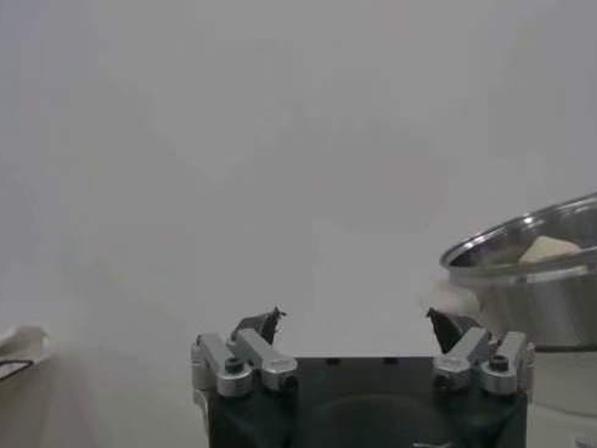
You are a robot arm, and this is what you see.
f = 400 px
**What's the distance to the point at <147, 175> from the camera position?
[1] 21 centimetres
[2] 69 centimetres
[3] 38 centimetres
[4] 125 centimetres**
[2] 69 centimetres

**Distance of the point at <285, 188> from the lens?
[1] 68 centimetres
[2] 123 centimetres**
[1] 68 centimetres

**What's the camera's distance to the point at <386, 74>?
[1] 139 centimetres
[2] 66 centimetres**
[2] 66 centimetres

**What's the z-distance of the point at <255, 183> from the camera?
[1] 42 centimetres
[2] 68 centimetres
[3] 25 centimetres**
[2] 68 centimetres

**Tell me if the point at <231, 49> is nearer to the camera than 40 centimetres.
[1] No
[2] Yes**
[1] No

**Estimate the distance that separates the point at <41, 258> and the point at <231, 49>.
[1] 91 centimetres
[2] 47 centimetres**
[2] 47 centimetres

